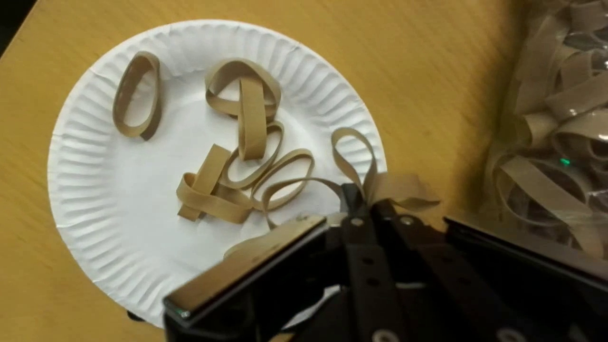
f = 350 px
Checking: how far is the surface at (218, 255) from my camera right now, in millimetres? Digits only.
259
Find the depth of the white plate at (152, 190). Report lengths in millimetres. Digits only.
242
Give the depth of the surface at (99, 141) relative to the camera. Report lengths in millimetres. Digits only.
227
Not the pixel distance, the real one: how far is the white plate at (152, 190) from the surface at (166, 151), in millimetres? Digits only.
31
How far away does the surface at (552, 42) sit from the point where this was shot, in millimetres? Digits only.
190
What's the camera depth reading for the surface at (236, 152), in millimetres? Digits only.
233
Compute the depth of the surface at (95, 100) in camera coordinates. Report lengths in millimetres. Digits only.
216
